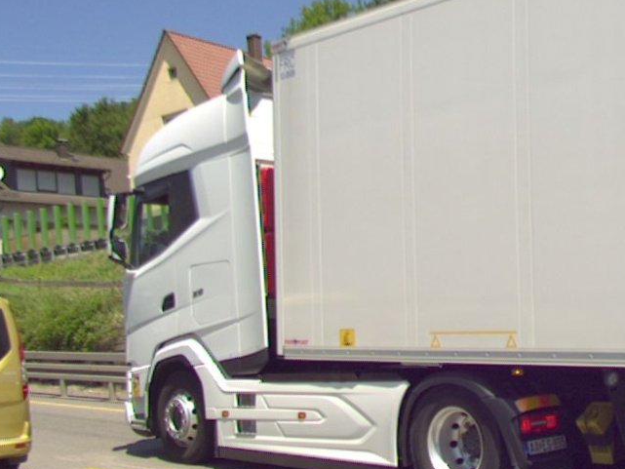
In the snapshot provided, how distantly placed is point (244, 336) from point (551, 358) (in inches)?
150

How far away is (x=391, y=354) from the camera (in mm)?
7910

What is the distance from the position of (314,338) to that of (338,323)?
1.17 feet

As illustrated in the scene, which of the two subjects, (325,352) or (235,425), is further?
(235,425)

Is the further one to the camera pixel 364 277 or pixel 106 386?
pixel 106 386

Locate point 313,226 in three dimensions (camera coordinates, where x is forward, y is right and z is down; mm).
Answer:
(8799, 28, -64)

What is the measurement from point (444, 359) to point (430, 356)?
17 cm

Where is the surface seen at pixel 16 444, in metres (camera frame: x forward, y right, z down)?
(8.03, -2.27, 1.60)

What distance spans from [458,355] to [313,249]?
201cm

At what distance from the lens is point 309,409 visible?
874 cm

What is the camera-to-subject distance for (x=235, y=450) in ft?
31.9

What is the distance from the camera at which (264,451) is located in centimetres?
926

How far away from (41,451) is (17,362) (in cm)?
72

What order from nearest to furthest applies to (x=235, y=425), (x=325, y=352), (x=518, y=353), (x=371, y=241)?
1. (x=518, y=353)
2. (x=371, y=241)
3. (x=325, y=352)
4. (x=235, y=425)

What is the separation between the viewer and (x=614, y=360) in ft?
20.4

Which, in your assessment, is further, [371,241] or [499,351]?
[371,241]

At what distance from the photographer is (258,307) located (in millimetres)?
9377

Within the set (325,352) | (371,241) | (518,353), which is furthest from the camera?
(325,352)

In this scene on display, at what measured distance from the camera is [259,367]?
937 centimetres

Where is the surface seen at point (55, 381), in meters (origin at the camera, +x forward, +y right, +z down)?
(8.27, -2.02, 1.17)

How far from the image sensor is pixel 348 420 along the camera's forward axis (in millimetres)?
8341

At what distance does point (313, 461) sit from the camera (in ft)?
28.2

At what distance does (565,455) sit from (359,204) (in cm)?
311
